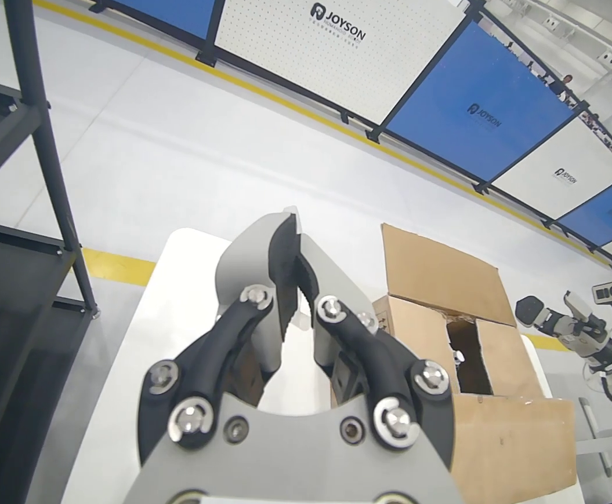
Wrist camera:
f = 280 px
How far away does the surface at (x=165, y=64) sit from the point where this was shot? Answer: Approximately 5.3 ft.
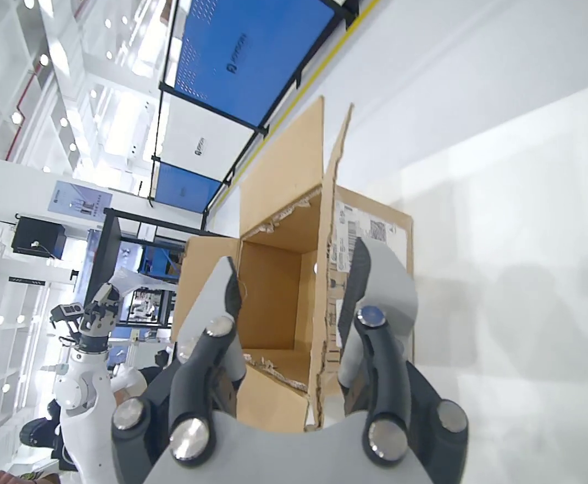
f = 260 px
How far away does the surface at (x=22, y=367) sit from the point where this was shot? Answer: Approximately 13.1 ft.
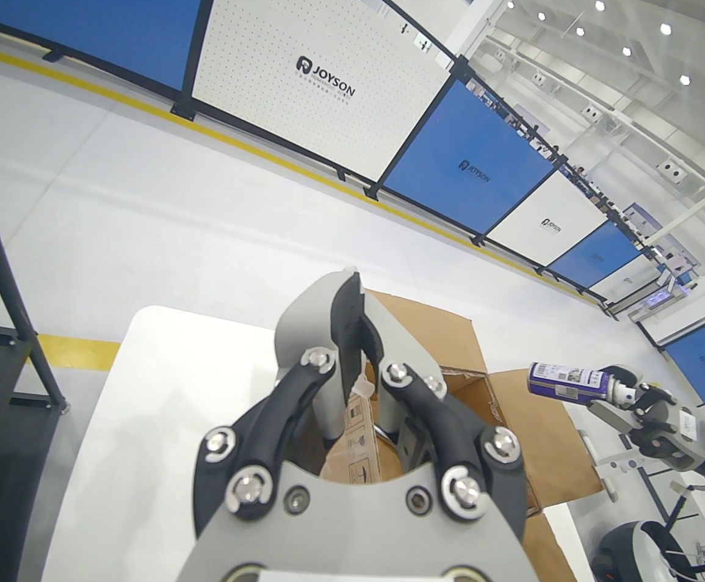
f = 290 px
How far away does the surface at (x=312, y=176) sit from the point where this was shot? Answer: Approximately 7.3 ft.
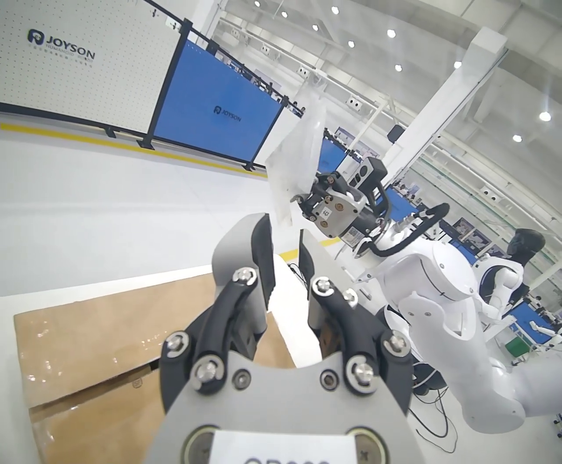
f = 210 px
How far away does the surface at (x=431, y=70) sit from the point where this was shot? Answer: Approximately 16.9 ft.
